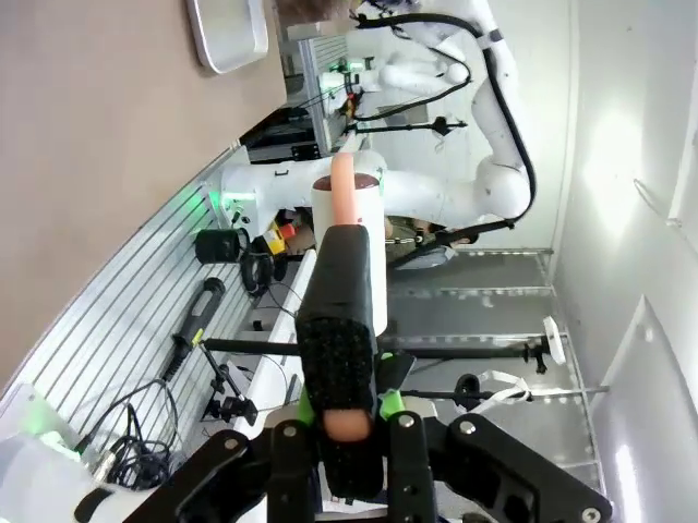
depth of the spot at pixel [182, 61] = 50.9cm
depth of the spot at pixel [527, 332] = 342.2cm
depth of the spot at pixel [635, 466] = 193.9cm
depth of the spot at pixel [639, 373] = 211.8cm
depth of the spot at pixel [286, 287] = 120.9cm
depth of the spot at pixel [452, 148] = 375.0cm
